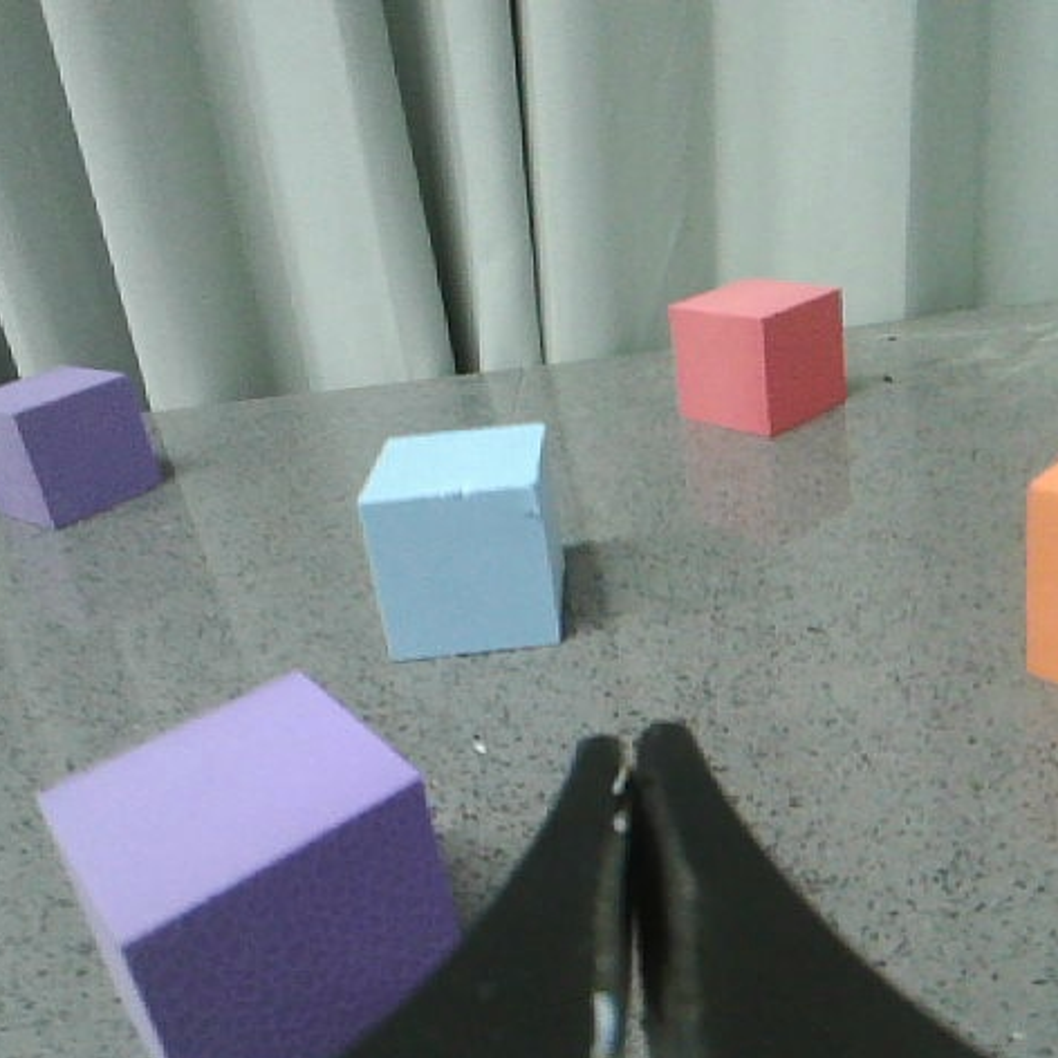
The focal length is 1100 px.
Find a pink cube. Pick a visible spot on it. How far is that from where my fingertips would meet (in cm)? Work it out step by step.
Where the fingertips would meet: pixel (653, 815), depth ≈ 11.7 cm
Pink cube: pixel (758, 346), depth ≈ 51.8 cm
Forward = object depth − fingertip depth = 51.8 − 11.7 = 40.1 cm
Right of the fingertips ≈ 6.0 cm
Down from the fingertips ≈ -11.0 cm
Distance = √(forward² + right² + down²) = √(40.1² + 6.0² + (-11.0)²) = 42.0 cm
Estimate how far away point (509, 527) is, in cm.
36.5
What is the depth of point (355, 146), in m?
0.647
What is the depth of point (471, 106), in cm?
64.2
